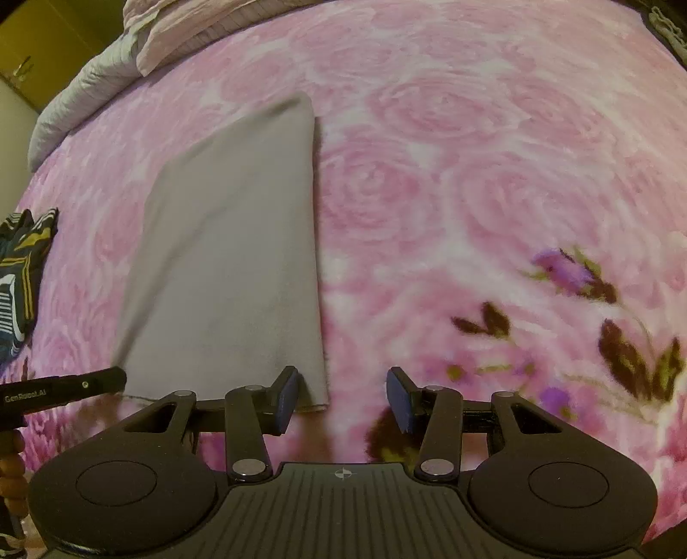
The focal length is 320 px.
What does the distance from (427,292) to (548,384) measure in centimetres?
9.1

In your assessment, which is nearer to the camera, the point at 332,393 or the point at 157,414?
the point at 157,414

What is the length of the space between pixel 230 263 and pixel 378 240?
104mm

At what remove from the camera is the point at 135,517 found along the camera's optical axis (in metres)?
0.038

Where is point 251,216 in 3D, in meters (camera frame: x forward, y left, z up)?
(0.232, 0.062, 0.061)

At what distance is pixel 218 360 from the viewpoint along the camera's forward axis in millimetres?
180

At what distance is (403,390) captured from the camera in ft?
0.366

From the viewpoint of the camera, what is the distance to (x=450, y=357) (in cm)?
16.9

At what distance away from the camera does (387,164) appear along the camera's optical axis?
0.230 metres

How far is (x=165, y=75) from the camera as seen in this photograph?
19.31 inches

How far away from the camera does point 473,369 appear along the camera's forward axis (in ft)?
0.535

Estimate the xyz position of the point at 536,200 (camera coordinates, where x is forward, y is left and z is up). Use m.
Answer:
(0.185, -0.139, 0.067)

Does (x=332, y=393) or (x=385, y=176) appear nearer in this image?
(x=332, y=393)

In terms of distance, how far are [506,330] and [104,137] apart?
742mm

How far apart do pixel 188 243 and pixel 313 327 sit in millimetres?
134

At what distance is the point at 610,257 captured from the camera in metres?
0.156

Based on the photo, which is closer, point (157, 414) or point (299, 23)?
point (157, 414)

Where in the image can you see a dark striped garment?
[21,275]
